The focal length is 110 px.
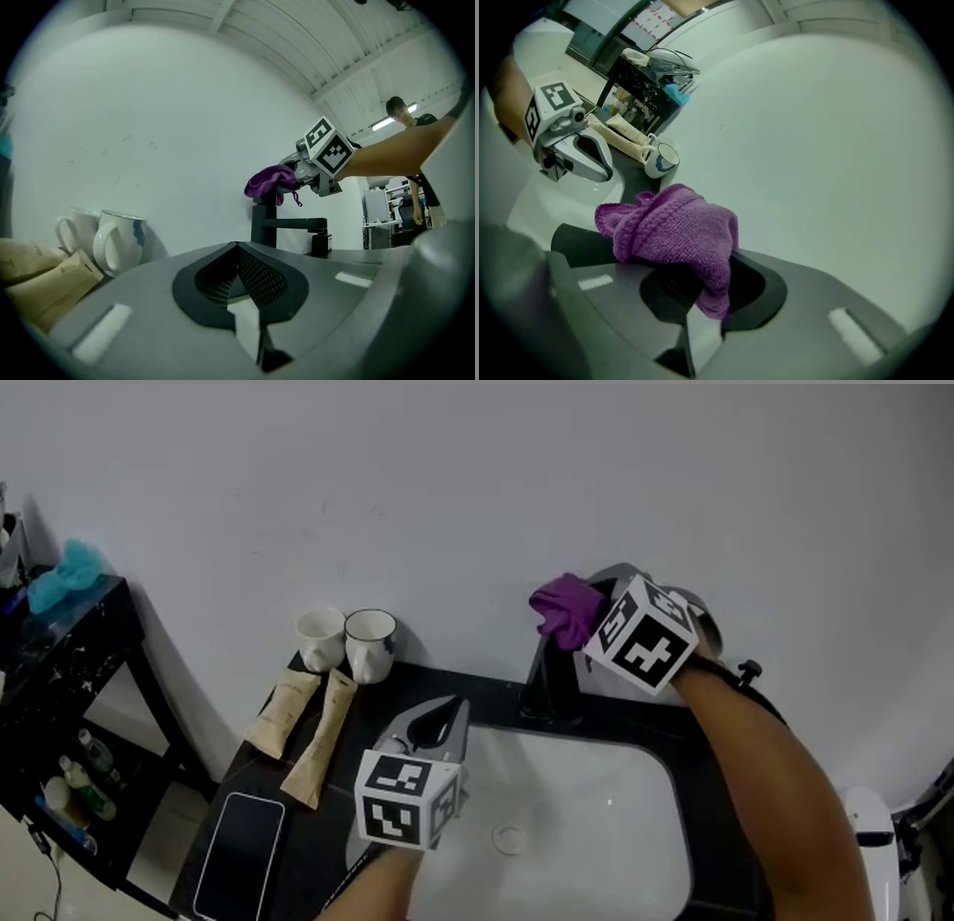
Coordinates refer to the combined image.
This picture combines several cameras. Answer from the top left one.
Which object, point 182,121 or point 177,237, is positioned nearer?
point 177,237

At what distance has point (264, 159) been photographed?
14.33 inches

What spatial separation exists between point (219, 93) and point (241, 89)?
6.00 inches

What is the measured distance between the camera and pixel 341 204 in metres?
0.694

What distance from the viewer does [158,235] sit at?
17.9cm

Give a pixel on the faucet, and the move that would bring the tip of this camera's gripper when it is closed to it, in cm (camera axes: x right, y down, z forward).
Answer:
[268,222], offset (5.1, 1.2, 9.7)

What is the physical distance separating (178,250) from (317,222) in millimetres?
245

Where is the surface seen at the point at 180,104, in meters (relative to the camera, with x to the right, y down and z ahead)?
(-0.168, -0.246, 0.262)

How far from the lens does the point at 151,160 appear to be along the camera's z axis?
20.3 centimetres

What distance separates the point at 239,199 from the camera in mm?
283

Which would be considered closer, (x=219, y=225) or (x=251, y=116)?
(x=219, y=225)

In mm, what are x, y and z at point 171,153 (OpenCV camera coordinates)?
(-151, -81, 227)

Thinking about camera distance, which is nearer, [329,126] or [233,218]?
[329,126]

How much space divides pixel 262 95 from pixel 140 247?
76.7 cm

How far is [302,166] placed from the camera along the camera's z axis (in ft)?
0.695

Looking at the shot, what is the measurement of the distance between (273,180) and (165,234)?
0.751 feet

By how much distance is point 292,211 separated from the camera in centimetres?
36.7

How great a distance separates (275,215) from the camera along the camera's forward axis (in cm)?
23.1

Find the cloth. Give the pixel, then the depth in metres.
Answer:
(272, 181), 0.198 metres
